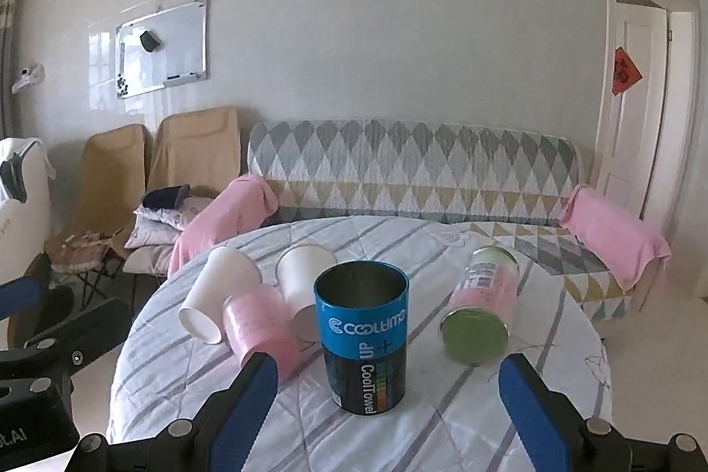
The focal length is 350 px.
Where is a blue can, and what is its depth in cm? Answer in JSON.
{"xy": [362, 339], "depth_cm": 21.6}
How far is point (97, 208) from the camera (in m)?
1.360
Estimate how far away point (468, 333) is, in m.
0.296
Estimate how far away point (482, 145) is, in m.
1.431
